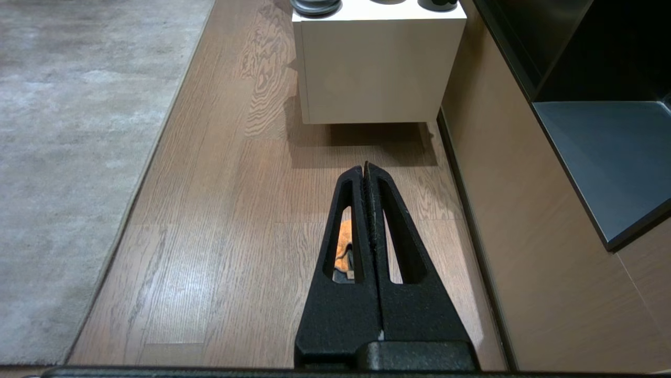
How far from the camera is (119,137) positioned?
1061 millimetres

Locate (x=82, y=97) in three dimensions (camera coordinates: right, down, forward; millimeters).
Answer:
(-889, -324, 1179)

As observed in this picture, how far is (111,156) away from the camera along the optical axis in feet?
3.32

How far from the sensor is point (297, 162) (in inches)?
39.55

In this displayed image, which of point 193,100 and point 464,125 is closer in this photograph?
point 464,125

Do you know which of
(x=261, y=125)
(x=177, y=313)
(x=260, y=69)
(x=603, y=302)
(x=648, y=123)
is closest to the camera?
(x=603, y=302)

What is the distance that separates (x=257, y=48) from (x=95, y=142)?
0.70m

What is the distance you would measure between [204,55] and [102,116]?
449 millimetres

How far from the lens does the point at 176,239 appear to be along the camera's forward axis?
0.85 m

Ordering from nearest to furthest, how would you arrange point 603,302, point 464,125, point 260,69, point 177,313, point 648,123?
point 603,302
point 648,123
point 177,313
point 464,125
point 260,69

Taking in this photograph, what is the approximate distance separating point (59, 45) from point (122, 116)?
600 mm

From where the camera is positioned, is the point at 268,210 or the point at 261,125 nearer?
the point at 268,210

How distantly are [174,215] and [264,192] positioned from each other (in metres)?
0.25

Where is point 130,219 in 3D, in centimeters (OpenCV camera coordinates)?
(-54.2, 8.4, 89.0)

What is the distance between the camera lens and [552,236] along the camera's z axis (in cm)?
53.1

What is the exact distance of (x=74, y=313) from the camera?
73.2 centimetres

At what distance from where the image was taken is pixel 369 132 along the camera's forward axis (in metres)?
1.08

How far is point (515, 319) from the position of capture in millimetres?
643

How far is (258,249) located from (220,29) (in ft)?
3.58

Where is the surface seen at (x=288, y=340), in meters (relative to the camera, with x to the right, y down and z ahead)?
(-0.094, 0.329, 0.713)

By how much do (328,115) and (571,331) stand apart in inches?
27.80

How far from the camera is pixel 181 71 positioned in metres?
1.27

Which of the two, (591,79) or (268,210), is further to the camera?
(268,210)
